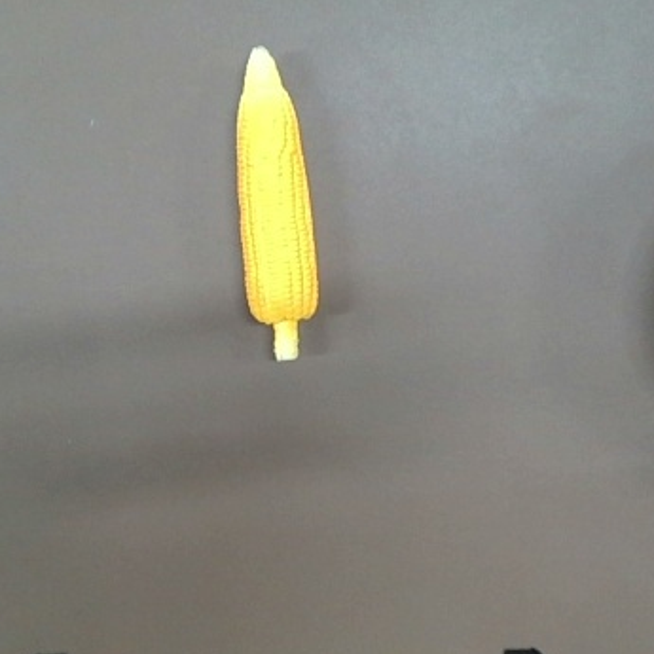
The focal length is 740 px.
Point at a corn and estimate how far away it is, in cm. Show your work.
Pixel: (277, 194)
Edge pixels: (261, 46), (288, 359)
Span in pixels = √((288 − 261)² + (359 − 46)²) = 314 px
Real span ≈ 21.0 cm
Depth = focal length × real span ÷ span in pixels = 740 × 21.0 ÷ 314 = 49.5 cm
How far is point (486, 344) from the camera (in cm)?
55.1
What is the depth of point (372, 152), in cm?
51.5
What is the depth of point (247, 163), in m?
0.49
